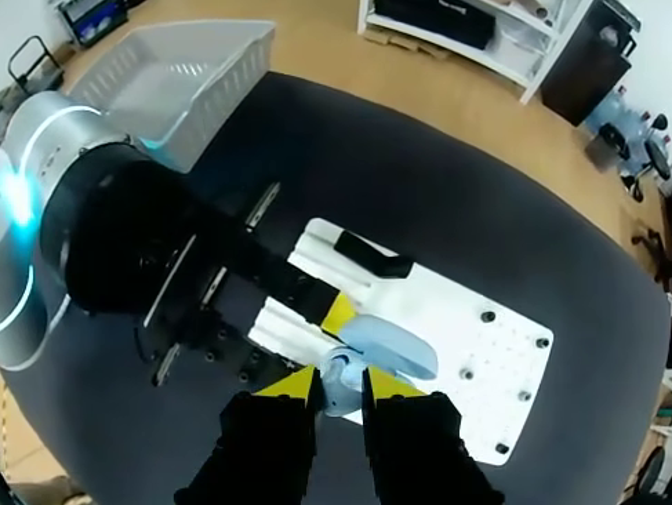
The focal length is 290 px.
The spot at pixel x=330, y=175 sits 30.7 cm from the camera.
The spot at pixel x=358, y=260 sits 25.5 cm from the camera.
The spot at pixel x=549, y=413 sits 22.9 cm from the camera.
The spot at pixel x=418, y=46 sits 147.0 cm from the camera.
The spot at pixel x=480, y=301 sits 26.3 cm from the camera.
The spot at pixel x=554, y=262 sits 28.5 cm from the camera.
